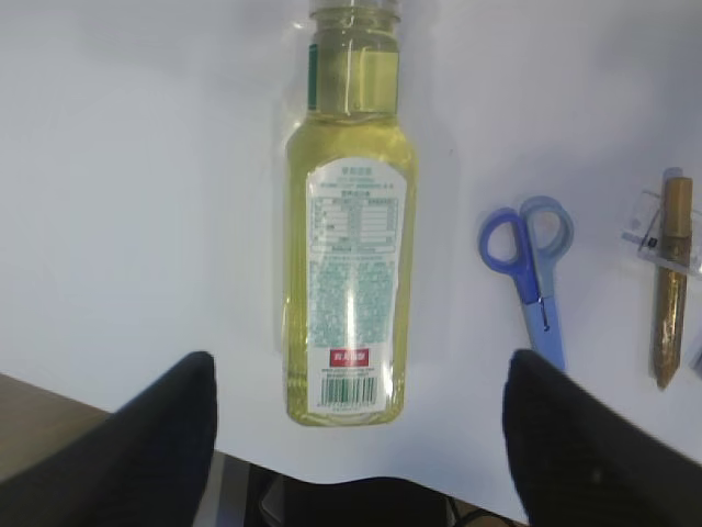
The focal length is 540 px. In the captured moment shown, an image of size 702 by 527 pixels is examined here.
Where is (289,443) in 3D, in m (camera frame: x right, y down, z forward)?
(-0.037, 0.118, 0.324)

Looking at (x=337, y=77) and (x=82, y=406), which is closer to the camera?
(x=337, y=77)

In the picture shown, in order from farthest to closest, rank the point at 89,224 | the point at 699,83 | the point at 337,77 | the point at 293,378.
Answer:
1. the point at 699,83
2. the point at 89,224
3. the point at 293,378
4. the point at 337,77

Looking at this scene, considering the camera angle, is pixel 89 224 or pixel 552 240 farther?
pixel 552 240

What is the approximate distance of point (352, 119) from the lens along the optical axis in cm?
23.0

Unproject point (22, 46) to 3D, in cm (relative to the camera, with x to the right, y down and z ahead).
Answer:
(-15.3, -9.2, 25.2)

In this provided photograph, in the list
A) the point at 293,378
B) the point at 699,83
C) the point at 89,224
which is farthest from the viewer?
the point at 699,83

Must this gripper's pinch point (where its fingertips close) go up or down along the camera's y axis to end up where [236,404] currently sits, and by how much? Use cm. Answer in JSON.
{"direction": "down", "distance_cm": 6.0}

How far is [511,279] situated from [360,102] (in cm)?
14.7

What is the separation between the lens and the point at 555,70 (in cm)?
28.8

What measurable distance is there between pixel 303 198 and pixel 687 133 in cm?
22.8

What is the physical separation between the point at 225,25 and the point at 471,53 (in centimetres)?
12.4

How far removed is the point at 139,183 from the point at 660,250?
0.290 meters

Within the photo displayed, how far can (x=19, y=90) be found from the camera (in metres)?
0.257

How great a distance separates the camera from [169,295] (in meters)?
0.291

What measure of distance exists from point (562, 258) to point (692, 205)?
0.082m

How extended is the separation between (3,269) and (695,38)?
1.259ft

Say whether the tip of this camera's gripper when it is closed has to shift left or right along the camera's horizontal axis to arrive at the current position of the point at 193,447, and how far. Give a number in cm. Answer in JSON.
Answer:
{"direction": "left", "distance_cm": 3.2}

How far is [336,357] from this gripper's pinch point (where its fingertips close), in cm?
12.4

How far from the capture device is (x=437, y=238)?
303 mm

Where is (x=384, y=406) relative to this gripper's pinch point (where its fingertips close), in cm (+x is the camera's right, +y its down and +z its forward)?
(1.3, 4.4, 13.3)

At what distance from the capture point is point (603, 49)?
28.8 centimetres

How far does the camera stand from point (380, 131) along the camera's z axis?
23.2cm

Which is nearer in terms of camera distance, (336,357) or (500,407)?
(336,357)

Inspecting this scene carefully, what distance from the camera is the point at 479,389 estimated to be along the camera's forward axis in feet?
1.086

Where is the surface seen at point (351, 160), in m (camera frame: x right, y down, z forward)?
(0.000, -0.035, 0.222)

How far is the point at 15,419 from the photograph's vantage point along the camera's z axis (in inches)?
11.78
